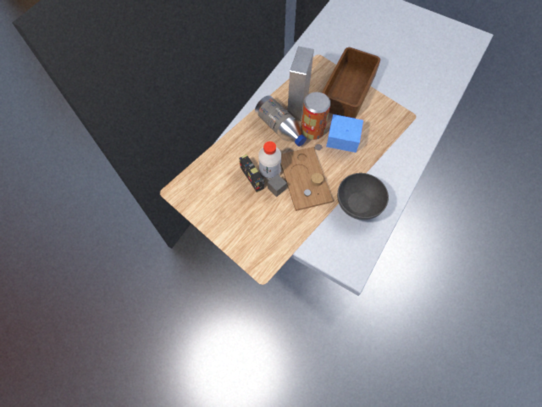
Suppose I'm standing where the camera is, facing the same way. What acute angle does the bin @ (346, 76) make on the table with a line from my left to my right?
65 degrees
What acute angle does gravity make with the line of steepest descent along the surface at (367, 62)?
0 degrees
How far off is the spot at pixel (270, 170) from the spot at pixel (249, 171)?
5.3 centimetres
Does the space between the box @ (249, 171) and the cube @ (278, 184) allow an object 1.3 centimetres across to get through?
no
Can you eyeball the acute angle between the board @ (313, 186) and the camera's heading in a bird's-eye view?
15 degrees
